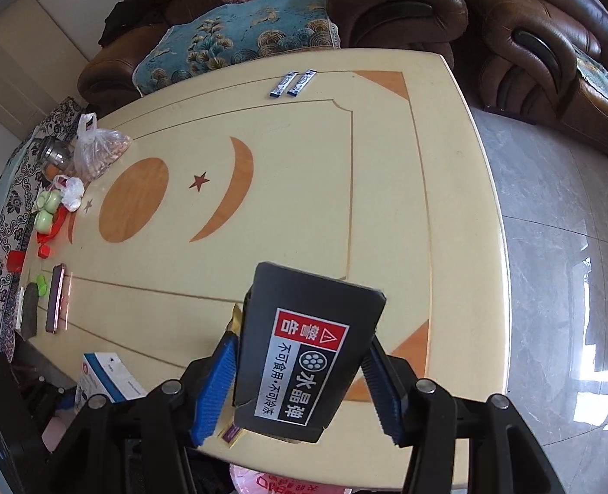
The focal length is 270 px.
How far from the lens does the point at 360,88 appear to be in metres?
0.423

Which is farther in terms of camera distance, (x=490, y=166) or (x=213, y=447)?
(x=490, y=166)

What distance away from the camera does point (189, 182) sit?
419mm

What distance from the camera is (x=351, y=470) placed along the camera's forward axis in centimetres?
22.4

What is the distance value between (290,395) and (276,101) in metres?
0.488

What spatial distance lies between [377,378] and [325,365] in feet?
0.080

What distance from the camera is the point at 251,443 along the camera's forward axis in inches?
10.09

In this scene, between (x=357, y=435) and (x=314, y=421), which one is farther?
(x=357, y=435)

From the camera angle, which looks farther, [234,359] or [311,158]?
[311,158]

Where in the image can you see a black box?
(305, 352)

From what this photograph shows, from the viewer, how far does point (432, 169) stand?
0.337 meters

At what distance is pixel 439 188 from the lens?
32.5 cm

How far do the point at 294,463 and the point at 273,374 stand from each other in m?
0.242

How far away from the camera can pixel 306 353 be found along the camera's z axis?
9.9 centimetres

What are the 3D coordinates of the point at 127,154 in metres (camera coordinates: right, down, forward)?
(-0.424, -0.235, 0.516)

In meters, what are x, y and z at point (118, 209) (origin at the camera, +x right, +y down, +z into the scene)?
(-0.382, -0.086, 0.449)

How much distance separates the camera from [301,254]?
1.085 feet

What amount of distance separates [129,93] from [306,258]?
4.613 ft
